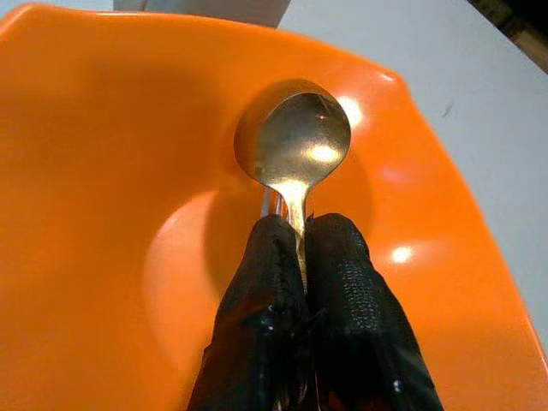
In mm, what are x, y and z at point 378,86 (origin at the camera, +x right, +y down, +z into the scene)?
(46, -52, 153)

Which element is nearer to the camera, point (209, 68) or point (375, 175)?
point (209, 68)

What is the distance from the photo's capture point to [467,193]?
0.158 metres

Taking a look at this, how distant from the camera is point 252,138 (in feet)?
0.401

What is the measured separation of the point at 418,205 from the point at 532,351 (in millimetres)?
70

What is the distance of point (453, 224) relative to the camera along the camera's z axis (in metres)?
0.158

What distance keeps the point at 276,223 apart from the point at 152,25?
7.3cm

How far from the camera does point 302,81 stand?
13.4 centimetres

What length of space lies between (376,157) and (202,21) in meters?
0.097

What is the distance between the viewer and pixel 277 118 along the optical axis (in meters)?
0.120

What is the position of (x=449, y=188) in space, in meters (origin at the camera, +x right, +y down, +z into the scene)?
(0.081, -0.007, 0.161)

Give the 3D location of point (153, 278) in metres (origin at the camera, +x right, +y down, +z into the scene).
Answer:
(-0.049, 0.031, 0.143)

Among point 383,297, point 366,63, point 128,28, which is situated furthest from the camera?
point 366,63

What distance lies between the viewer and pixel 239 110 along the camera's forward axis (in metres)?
0.139

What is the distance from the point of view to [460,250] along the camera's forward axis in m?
0.155

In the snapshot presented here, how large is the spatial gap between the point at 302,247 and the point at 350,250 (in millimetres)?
25

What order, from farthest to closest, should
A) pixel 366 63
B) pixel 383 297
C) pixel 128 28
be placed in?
pixel 366 63 → pixel 128 28 → pixel 383 297

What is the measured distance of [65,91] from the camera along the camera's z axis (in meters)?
0.104

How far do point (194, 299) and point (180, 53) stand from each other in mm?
96

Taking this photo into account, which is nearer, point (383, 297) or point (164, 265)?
point (383, 297)

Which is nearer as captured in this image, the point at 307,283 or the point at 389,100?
the point at 307,283

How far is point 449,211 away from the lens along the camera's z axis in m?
0.160

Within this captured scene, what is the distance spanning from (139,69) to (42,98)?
30 mm
